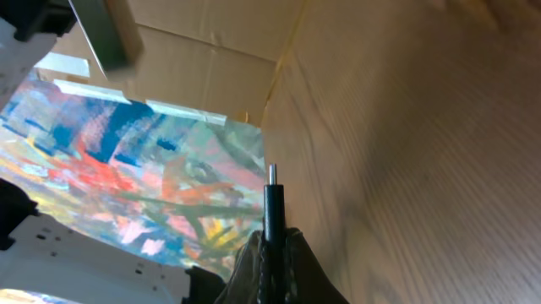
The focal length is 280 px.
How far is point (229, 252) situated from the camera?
1358 mm

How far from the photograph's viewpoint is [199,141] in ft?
2.96

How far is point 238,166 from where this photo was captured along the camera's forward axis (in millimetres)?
989

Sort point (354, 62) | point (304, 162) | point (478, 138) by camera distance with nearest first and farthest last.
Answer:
point (478, 138)
point (354, 62)
point (304, 162)

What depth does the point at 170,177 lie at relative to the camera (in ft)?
3.28

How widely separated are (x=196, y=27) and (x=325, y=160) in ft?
1.61

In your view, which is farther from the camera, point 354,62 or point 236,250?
point 236,250

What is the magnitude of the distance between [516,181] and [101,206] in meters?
1.23

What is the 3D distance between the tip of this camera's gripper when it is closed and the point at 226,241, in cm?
128.1

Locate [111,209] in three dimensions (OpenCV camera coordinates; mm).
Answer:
(-627, 237, 1089)

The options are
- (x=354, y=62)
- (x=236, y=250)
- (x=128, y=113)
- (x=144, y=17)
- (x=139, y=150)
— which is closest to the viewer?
(x=354, y=62)

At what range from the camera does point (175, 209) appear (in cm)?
111.5

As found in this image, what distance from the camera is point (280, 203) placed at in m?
0.09

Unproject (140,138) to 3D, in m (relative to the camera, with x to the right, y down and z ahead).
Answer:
(-0.408, -0.038, 0.877)

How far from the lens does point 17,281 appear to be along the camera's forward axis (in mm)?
251

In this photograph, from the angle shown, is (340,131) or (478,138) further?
(340,131)

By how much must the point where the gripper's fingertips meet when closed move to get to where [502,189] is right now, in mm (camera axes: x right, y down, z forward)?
(143, -11, 70)

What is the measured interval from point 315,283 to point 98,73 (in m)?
0.84

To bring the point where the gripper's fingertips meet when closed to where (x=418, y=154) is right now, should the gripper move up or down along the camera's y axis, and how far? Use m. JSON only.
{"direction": "up", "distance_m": 0.032}

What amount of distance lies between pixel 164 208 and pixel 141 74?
1.894 ft

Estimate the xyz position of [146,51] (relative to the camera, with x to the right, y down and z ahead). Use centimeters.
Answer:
(-31.1, -25.4, 69.9)

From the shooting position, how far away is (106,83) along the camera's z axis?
744 mm

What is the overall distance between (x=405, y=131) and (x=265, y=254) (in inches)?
8.55

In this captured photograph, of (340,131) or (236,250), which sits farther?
(236,250)

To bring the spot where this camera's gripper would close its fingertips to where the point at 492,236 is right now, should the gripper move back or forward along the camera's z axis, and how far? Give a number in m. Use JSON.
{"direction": "forward", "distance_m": 0.070}

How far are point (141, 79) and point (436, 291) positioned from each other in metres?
0.78

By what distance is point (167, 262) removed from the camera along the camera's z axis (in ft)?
4.52
